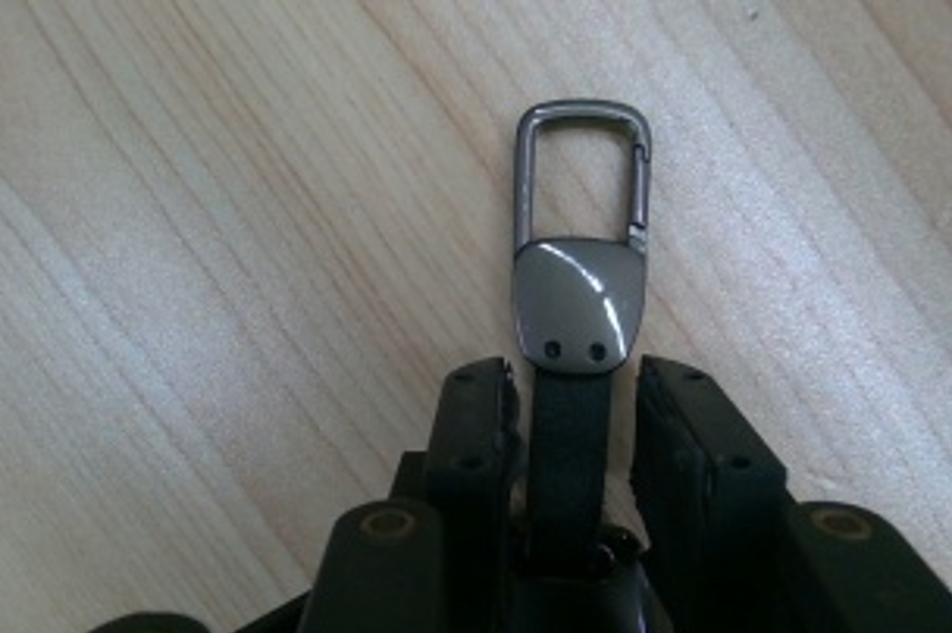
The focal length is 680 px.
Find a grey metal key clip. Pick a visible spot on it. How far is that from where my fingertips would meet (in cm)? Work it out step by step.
Where the fingertips would meet: at (569, 415), depth ~ 11.2 cm
Grey metal key clip: at (577, 274), depth ~ 10.4 cm
Forward = object depth - fingertip depth = 10.4 - 11.2 = -0.8 cm
Right of the fingertips ~ 0.1 cm
Down from the fingertips ~ -2.2 cm
Straight-line distance = sqrt(forward**2 + right**2 + down**2) = sqrt((-0.8)**2 + 0.1**2 + (-2.2)**2) = 2.3 cm
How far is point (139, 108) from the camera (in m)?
0.114
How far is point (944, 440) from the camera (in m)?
0.113
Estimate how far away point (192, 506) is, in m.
0.121
